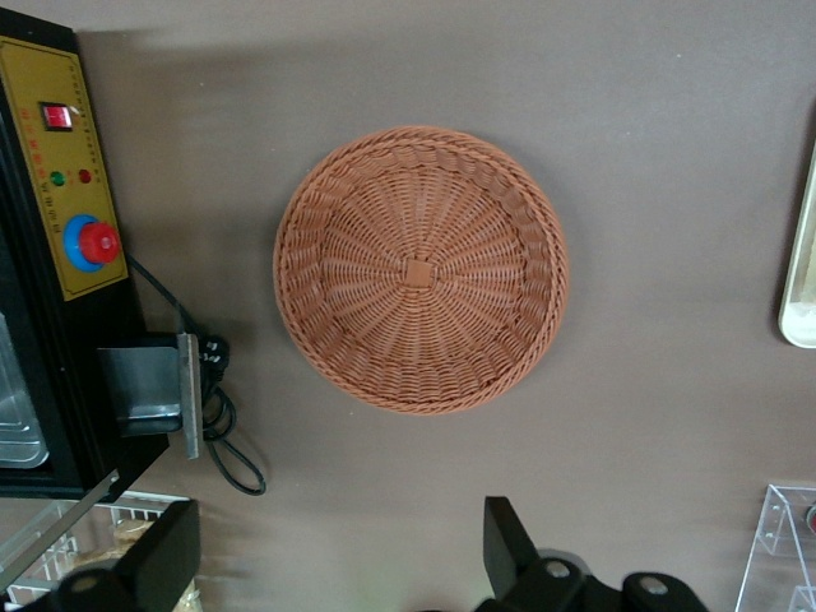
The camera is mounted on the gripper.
How wide should I open the fingers to get around the reddish-brown wicker basket at (421, 251) in cm? 28.6 cm
Can you tell how far the reddish-brown wicker basket at (421, 251) is from the camera in cm? 51.6 cm
